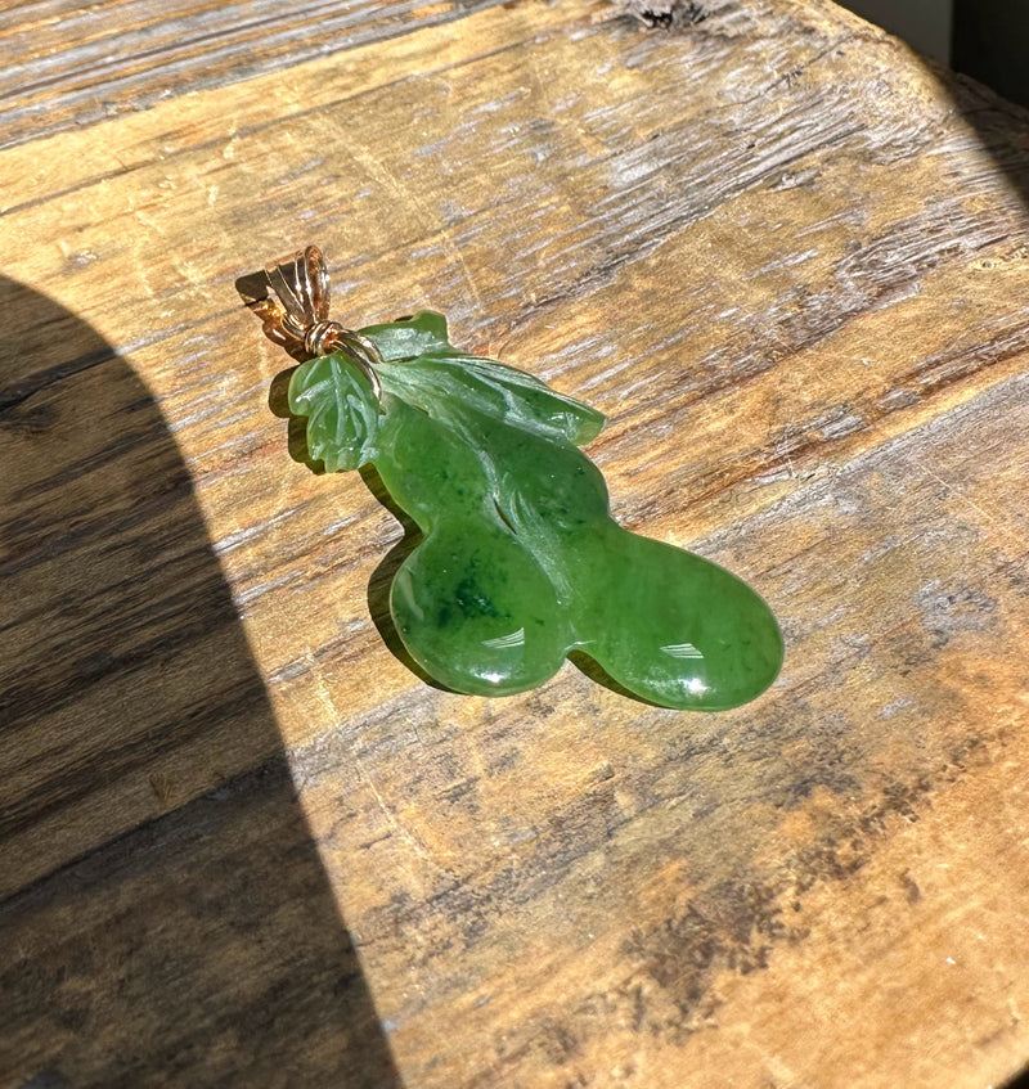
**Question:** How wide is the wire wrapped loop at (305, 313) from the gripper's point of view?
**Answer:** 0.2 inches

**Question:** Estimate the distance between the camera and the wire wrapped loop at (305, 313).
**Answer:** 4.8 inches from the camera.

